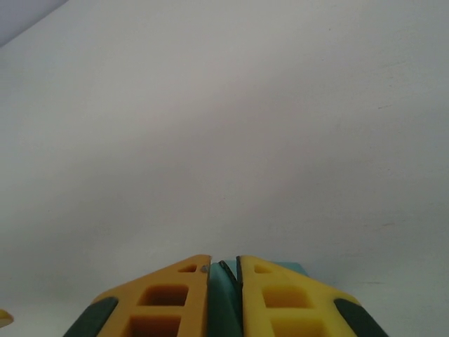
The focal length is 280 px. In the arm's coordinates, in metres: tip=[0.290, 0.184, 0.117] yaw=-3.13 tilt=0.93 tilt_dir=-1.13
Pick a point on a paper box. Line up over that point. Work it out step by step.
Paper box: at (226, 298)
Spot straight below the gripper: (228, 272)
Gap right in the picture ≈ 0.005 m
Gap up in the picture ≈ -0.007 m
Picture right, in the arm's axes = (cos(yaw), sin(yaw)) = (cos(-3.13), sin(-3.13)) = (-1.000, -0.012)
Picture up, in the arm's axes = (-sin(yaw), cos(yaw)) = (0.012, -1.000)
Move = gap right × picture right + gap up × picture up = 0.005 × (-1.000, -0.012) + (-0.007) × (0.012, -1.000) = (-0.005, 0.007) m
Target = tip + move = (0.290, 0.184) + (-0.005, 0.007) = (0.285, 0.191) m
Distance to move = √((-0.005)² + 0.007²) = 0.009 m
Lined up already (within 0.02 m)? 0.009 < 0.02, so yes
